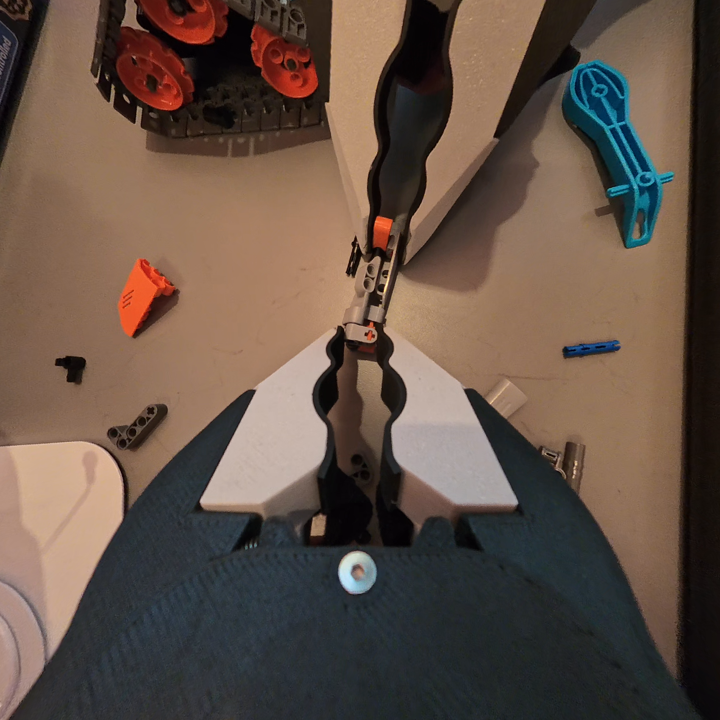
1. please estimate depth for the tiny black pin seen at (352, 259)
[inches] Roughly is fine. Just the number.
7
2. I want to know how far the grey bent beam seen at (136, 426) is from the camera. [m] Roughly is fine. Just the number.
0.17
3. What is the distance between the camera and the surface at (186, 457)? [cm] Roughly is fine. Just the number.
7
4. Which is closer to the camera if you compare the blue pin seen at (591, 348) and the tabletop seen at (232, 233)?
blue pin
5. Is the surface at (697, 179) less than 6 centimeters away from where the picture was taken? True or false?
False
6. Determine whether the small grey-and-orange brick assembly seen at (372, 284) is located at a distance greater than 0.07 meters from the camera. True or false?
True
